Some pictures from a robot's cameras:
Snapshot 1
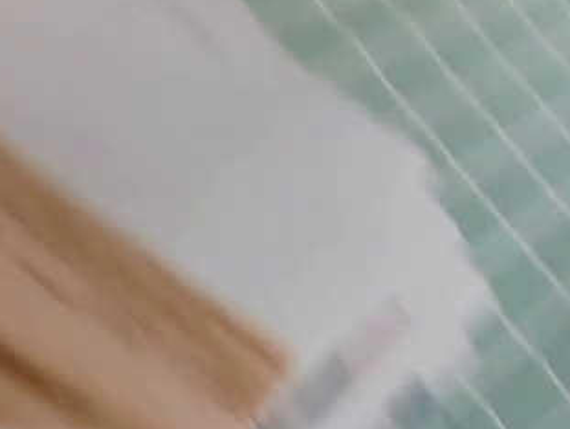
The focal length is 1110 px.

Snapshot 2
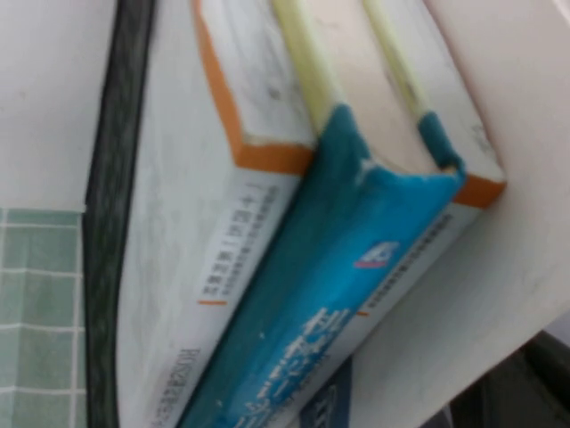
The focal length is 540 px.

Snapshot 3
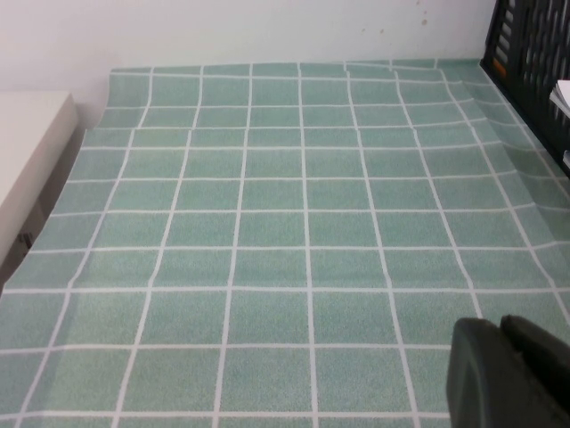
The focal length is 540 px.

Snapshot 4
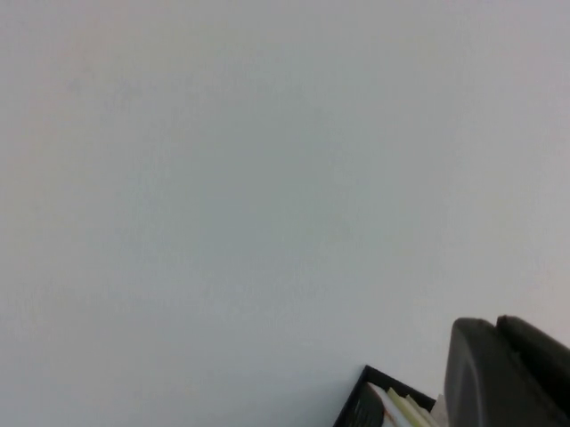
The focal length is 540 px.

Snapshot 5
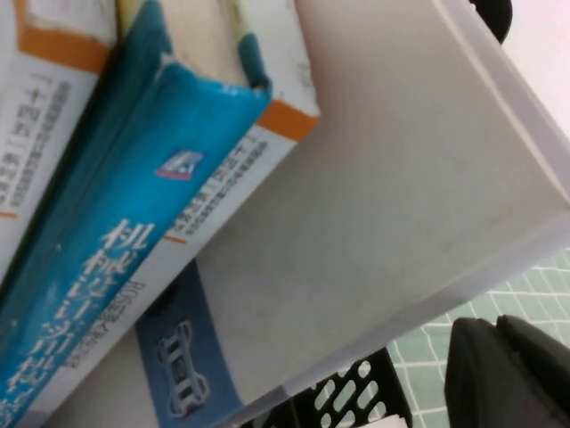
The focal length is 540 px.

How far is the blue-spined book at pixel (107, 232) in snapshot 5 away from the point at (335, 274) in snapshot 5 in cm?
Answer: 4.8 centimeters
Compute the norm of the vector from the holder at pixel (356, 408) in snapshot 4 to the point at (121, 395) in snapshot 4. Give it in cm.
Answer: 25.0 centimeters
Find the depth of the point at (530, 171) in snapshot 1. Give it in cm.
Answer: 56.8 centimeters
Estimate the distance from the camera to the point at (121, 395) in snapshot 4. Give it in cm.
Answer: 57.1 centimeters
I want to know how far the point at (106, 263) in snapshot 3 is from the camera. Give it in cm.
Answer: 36.0 centimeters
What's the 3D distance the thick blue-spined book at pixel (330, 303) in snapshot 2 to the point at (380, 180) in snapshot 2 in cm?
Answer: 2.9 centimeters
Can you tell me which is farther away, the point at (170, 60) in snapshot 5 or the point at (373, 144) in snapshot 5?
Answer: the point at (373, 144) in snapshot 5
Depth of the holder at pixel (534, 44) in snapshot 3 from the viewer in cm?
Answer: 47.6 centimeters
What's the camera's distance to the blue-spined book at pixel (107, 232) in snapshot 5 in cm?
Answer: 9.9 centimeters
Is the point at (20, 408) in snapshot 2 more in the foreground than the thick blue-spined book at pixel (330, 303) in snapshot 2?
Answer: no
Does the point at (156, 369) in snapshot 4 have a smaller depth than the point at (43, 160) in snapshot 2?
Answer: no
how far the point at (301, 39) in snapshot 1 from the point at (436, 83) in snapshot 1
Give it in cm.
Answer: 7.9 centimeters
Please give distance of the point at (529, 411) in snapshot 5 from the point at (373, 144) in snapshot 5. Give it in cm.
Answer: 5.7 centimeters
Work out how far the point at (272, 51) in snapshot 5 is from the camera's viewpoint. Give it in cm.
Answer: 10.0 centimeters
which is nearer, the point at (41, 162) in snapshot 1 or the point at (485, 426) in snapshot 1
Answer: the point at (41, 162) in snapshot 1
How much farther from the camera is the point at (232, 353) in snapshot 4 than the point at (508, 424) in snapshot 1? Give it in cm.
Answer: 12.4 centimeters
